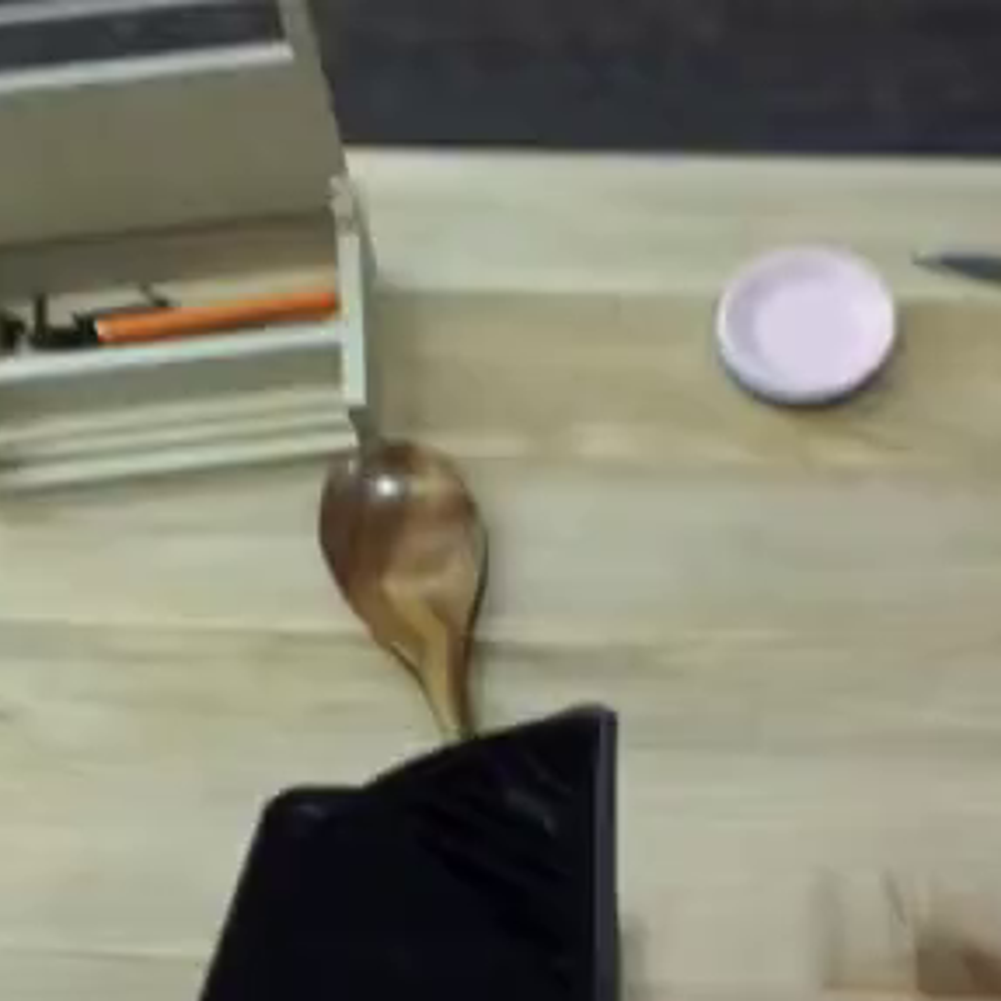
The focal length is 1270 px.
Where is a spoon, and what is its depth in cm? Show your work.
Position in the image: (399, 517)
Edge pixels: (366, 619), (487, 550)
Size in pixels = √((487 - 366)² + (619 - 550)²) = 139 px
True size ≈ 5.9 cm
Depth = focal length · true size / size in pixels = 1270 · 5.9 / 139 = 53.9 cm
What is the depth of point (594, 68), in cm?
182.6
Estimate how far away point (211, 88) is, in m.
0.519
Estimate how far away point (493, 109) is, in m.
1.798
